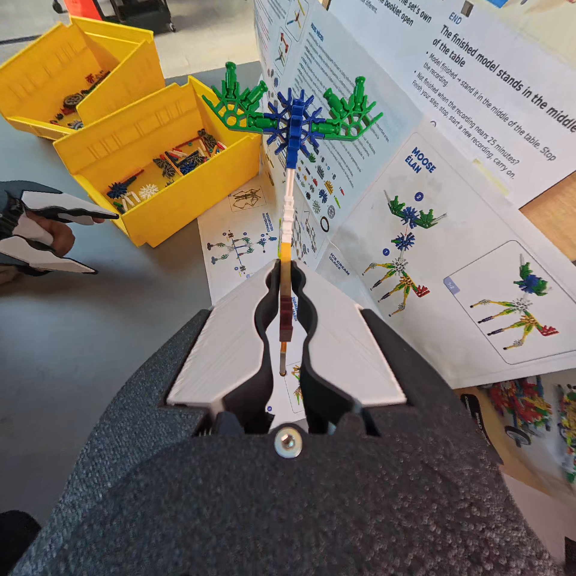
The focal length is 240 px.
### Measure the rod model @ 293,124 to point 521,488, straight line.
About 49.1 cm, straight-line.

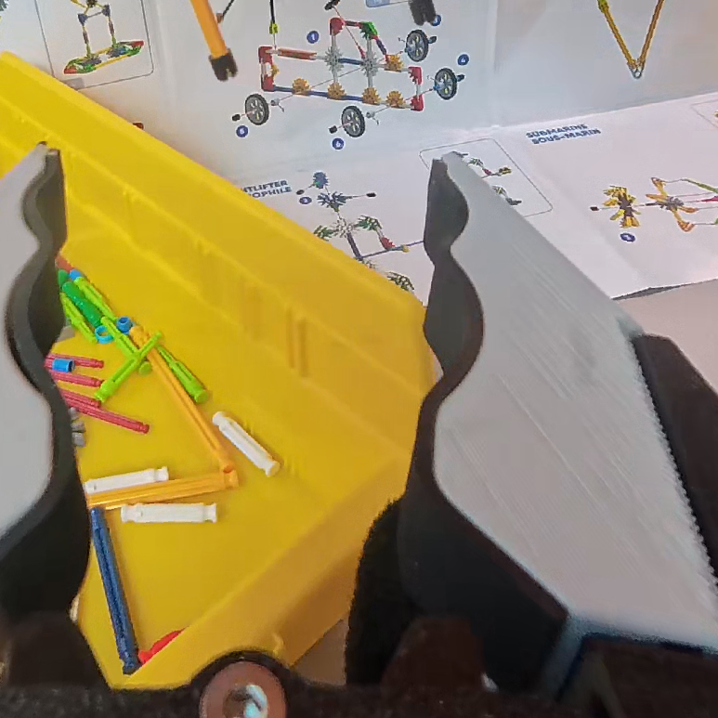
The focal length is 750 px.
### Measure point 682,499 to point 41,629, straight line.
About 6.0 cm, straight-line.

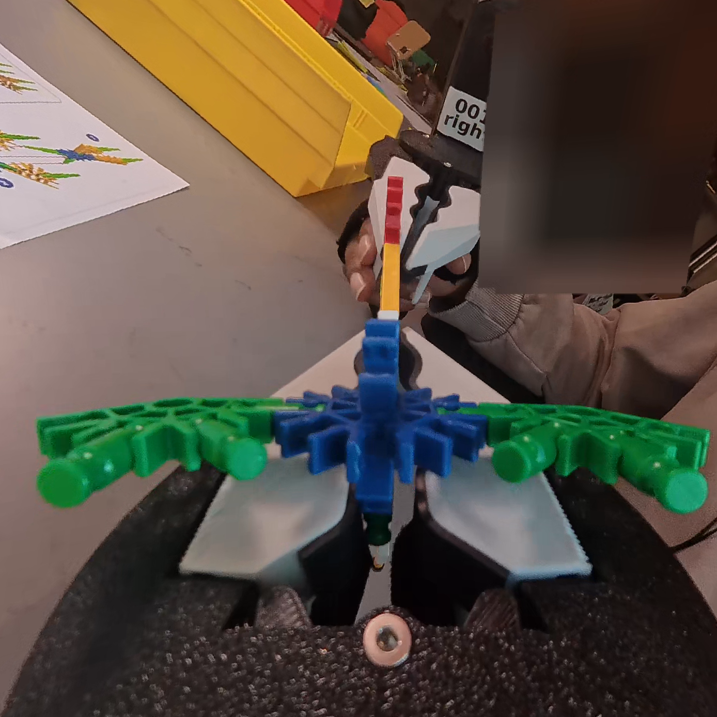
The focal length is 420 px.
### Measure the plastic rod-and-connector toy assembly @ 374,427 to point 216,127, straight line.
About 43.1 cm, straight-line.

